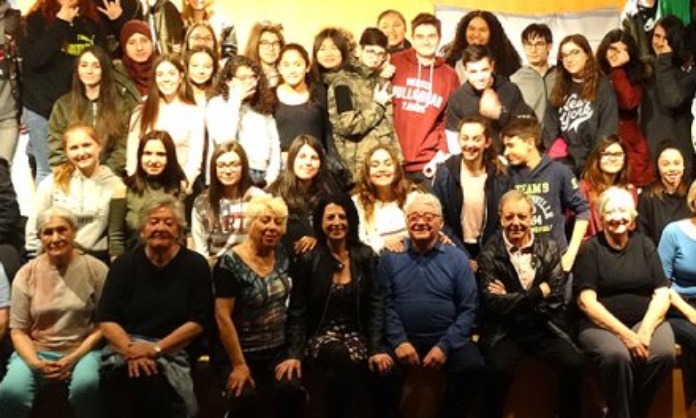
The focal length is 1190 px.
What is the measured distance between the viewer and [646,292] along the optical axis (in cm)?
569

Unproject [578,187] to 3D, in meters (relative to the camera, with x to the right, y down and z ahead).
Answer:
(1.20, -0.11, 6.16)

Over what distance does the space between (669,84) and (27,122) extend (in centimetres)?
357

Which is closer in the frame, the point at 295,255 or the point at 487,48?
the point at 295,255

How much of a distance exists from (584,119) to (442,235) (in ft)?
4.52

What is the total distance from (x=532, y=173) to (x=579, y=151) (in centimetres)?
63

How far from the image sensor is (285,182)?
583cm

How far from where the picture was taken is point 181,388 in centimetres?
513

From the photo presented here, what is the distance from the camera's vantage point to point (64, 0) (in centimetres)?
651

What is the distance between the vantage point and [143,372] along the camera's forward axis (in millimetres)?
5059

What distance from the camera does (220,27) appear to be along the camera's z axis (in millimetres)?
7697

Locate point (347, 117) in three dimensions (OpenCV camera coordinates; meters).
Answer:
(0.00, -0.48, 6.32)

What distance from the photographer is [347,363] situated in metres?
5.28

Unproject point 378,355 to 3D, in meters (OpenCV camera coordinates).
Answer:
(0.14, 0.65, 5.33)

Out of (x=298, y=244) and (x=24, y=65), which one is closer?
(x=298, y=244)

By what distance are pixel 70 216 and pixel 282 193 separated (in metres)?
1.03

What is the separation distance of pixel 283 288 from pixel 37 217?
4.06ft

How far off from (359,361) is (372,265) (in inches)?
17.5

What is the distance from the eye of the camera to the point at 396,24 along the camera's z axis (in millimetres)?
7185

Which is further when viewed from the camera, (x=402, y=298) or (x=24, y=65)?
(x=24, y=65)

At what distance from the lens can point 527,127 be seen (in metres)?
6.03
